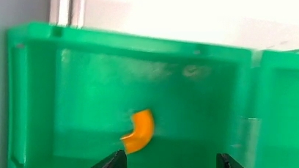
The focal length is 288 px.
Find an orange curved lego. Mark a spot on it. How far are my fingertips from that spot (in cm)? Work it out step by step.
Where the fingertips would meet: at (170, 157), depth ~ 14.9 cm
Orange curved lego: at (140, 131), depth ~ 25.7 cm
Forward = object depth - fingertip depth = 25.7 - 14.9 = 10.8 cm
Right of the fingertips ~ -3.1 cm
Down from the fingertips ~ -1.0 cm
Straight-line distance = sqrt(forward**2 + right**2 + down**2) = sqrt(10.8**2 + (-3.1)**2 + (-1.0)**2) = 11.3 cm
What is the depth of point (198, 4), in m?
0.248
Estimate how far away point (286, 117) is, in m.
0.267
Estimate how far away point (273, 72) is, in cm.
18.4
